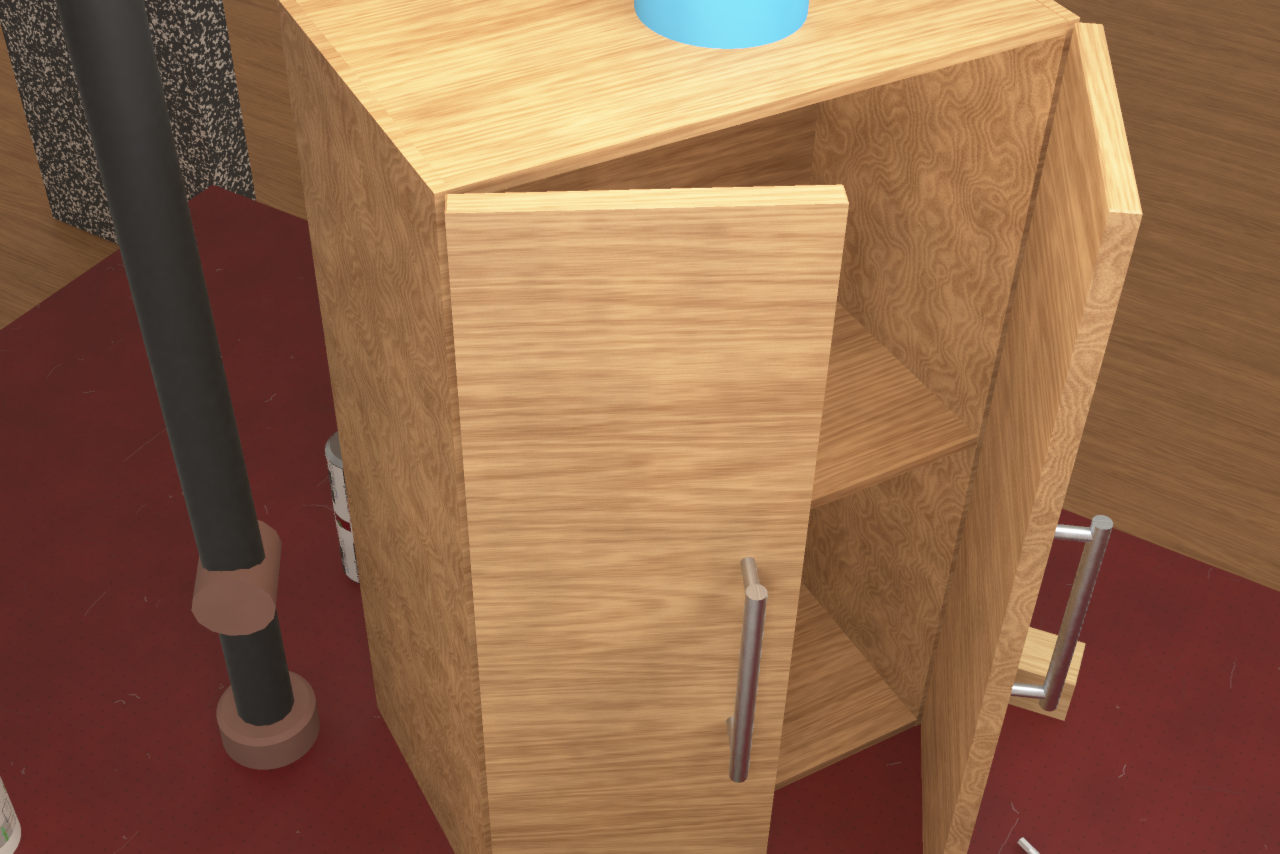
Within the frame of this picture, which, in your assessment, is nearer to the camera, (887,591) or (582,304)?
(582,304)

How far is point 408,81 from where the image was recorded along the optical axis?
2.428 feet

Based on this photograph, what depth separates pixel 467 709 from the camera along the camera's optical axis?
91.6cm

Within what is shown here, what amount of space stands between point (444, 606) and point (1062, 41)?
1.466ft

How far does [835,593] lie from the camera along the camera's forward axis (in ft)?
4.020

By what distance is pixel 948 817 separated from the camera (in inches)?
38.68

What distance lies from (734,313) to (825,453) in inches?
11.04

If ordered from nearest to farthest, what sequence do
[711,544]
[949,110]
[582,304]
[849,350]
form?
[582,304]
[711,544]
[949,110]
[849,350]

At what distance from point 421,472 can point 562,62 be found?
8.99 inches

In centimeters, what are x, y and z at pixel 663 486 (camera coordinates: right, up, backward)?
(1.1, -2.9, -77.5)

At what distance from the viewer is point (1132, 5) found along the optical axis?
12.458 feet

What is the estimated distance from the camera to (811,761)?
44.93 inches

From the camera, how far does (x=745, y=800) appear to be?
0.955m

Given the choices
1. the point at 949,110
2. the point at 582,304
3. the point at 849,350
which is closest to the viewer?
the point at 582,304

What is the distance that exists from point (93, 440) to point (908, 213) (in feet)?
2.562

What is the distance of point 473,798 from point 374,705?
225mm

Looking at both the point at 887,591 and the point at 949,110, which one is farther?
the point at 887,591

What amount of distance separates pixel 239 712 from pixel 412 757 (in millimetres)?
127

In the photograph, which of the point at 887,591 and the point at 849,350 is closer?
the point at 849,350

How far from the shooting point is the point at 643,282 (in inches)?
27.25

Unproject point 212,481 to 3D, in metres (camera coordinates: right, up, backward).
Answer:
(-0.260, -0.033, -0.963)

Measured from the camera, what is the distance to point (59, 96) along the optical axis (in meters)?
2.803

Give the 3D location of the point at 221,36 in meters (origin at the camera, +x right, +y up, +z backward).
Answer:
(-0.686, 0.641, -2.600)
